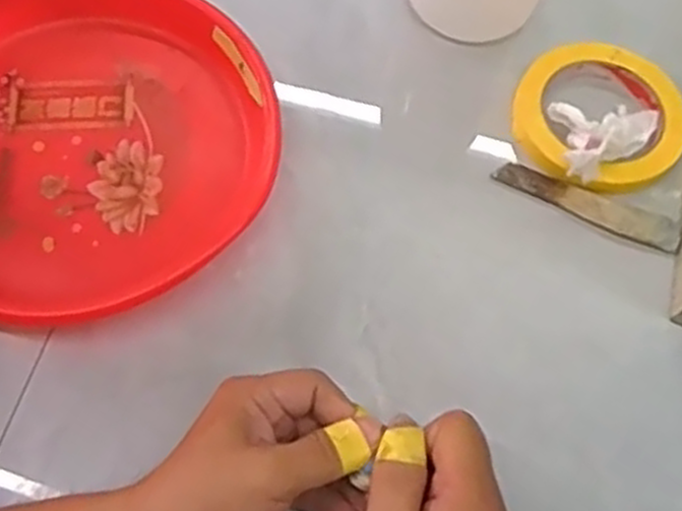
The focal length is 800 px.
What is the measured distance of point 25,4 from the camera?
0.53 m

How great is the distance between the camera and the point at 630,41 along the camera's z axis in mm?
600

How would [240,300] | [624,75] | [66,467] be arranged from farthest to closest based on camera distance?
[624,75] > [240,300] > [66,467]

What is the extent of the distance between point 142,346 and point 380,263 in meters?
0.16

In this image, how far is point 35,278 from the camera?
0.47m

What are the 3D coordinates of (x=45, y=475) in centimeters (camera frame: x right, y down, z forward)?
(-16.7, 12.5, 44.4)

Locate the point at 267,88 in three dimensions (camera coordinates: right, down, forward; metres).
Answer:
(-0.047, -0.107, 0.509)

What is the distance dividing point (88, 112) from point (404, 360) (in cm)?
26.4

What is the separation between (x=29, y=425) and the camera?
448 millimetres

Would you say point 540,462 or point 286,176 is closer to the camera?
point 540,462

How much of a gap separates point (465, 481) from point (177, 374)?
182 millimetres

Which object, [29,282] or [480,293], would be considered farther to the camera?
[480,293]

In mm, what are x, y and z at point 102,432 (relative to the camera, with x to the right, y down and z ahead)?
(-138, 102, 457)

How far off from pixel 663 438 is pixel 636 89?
0.23 m

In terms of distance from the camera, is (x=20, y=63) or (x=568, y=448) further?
(x=20, y=63)

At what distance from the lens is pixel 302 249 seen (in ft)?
1.65

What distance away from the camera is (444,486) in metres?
0.38

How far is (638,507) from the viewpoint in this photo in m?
0.46

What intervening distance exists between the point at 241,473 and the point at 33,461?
15.2 cm

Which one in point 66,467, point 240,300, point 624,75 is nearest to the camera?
point 66,467

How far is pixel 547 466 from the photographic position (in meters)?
0.47

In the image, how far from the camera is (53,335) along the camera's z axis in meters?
0.47

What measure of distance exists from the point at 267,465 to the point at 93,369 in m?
0.15
